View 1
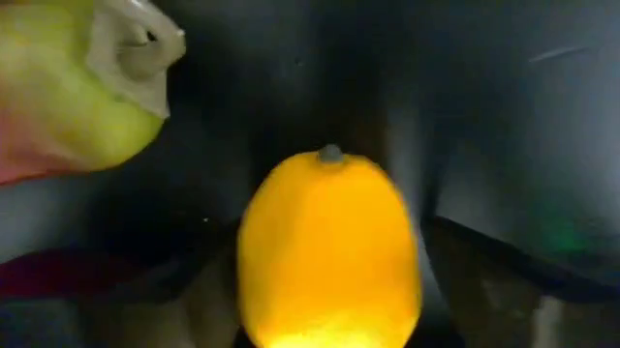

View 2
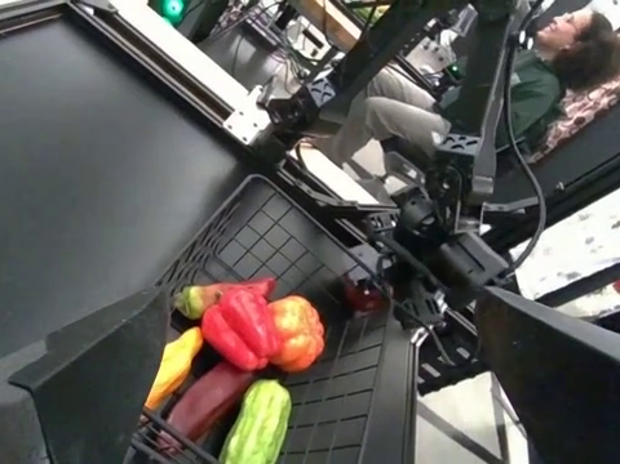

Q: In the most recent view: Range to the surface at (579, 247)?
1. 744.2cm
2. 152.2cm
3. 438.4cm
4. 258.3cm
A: 4. 258.3cm
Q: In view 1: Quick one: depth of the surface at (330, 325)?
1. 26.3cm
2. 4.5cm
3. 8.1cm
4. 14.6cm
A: 3. 8.1cm
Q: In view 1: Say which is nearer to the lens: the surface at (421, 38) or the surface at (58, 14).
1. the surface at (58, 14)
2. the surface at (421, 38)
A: 1. the surface at (58, 14)
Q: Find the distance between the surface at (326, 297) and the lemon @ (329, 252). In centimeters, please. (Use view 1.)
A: 1.1cm
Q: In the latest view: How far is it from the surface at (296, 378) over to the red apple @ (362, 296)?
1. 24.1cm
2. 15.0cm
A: 2. 15.0cm
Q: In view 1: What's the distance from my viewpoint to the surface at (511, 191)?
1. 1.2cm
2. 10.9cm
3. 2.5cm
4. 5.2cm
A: 2. 10.9cm
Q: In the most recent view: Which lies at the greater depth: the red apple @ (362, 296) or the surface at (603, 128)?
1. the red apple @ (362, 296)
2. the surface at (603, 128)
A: 2. the surface at (603, 128)
